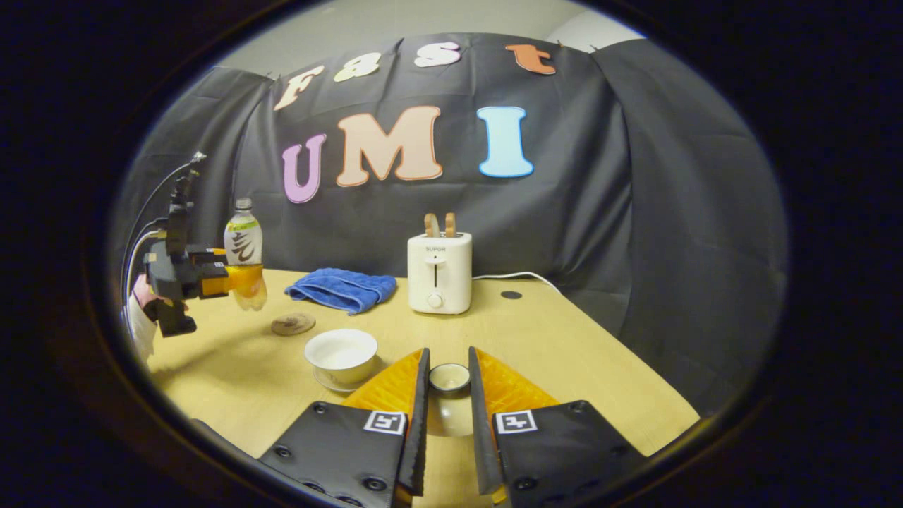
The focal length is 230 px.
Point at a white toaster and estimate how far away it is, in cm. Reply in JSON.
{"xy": [440, 256], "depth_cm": 44.5}
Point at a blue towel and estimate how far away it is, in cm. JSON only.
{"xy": [346, 290], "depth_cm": 50.1}
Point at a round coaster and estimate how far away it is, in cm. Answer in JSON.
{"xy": [293, 323], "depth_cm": 36.0}
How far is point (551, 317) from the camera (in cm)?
43.3
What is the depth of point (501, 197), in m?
0.682
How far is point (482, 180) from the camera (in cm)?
70.1
